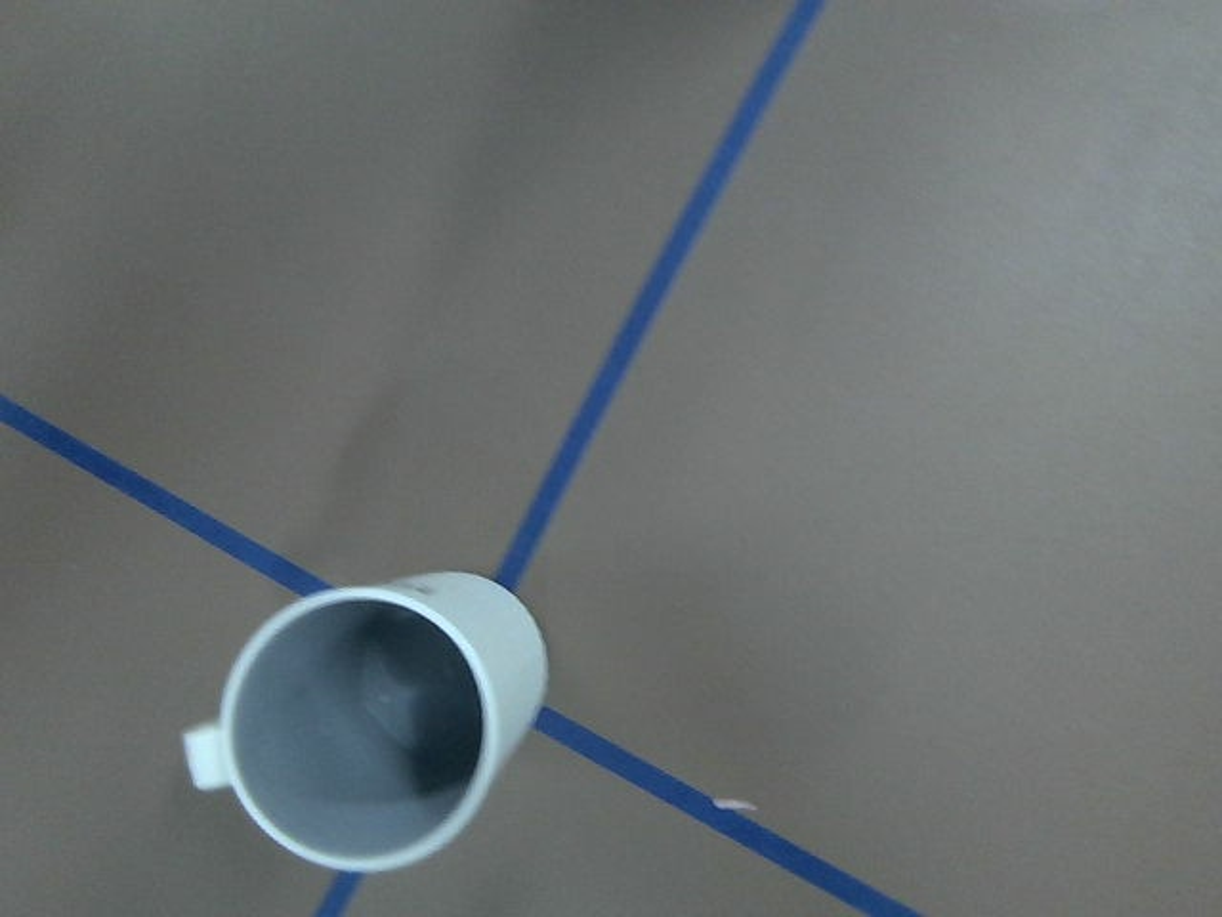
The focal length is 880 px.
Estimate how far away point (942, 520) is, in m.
0.33
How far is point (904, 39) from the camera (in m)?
0.34
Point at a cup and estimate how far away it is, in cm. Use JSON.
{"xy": [379, 702], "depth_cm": 34.5}
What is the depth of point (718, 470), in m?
0.34
